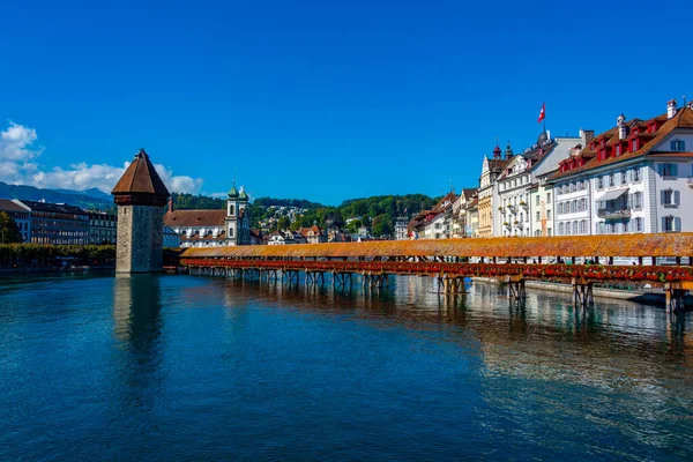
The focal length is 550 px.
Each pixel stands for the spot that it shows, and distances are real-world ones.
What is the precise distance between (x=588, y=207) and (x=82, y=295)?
43.9 metres

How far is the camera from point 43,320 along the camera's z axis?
102 ft

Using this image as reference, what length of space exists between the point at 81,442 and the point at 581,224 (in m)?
43.5

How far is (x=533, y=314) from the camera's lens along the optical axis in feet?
105

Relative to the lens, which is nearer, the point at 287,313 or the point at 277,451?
the point at 277,451

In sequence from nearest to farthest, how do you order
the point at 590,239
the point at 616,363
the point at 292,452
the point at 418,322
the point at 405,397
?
the point at 292,452, the point at 405,397, the point at 616,363, the point at 418,322, the point at 590,239

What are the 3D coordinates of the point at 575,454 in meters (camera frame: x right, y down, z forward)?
(4.98, 4.85, 11.89)

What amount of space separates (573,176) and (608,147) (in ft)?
15.2

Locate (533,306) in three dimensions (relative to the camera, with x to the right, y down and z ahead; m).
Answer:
(12.27, 4.98, 36.03)

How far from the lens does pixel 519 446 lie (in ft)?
40.4

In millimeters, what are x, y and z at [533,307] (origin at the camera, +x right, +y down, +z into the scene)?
(12060, 4966, 35406)

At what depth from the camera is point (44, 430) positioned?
13492 millimetres

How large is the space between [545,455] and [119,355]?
1663 centimetres

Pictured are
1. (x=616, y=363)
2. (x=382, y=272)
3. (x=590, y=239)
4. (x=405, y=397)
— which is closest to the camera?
(x=405, y=397)

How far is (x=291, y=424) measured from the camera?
1380cm

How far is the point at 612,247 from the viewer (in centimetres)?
3309

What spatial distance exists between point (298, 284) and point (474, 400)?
4763 centimetres

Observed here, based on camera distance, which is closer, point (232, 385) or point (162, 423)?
point (162, 423)

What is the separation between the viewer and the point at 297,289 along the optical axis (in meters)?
55.4

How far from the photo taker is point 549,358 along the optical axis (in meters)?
20.4

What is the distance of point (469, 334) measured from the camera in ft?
84.0

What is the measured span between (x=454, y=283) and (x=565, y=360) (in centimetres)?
2355

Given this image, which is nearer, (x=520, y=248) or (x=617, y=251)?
(x=617, y=251)
